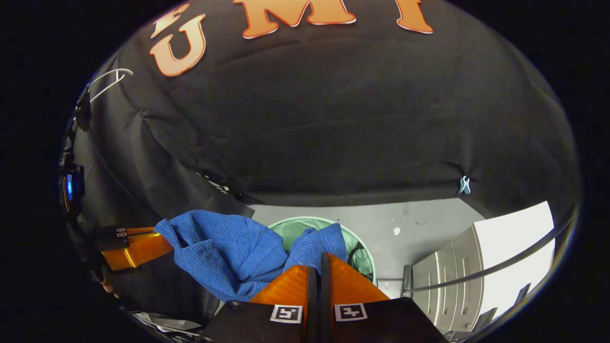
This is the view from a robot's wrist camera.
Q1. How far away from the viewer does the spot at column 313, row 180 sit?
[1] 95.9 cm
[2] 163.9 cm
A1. 1

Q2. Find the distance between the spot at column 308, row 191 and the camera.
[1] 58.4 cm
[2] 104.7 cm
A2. 2

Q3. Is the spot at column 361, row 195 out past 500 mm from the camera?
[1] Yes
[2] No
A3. 1

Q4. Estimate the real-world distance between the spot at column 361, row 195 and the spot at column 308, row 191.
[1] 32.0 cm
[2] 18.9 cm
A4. 1

